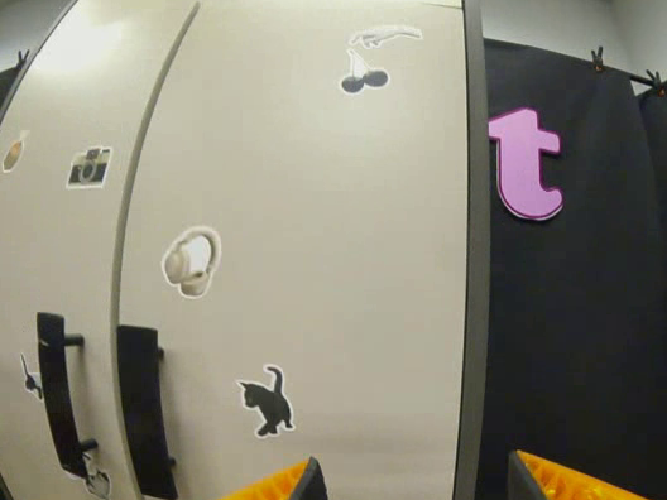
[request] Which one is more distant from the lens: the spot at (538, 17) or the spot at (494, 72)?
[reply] the spot at (538, 17)
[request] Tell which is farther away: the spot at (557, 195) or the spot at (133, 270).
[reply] the spot at (557, 195)
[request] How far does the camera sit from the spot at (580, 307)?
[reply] 63.9 centimeters
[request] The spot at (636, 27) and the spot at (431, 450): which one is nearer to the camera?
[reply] the spot at (431, 450)
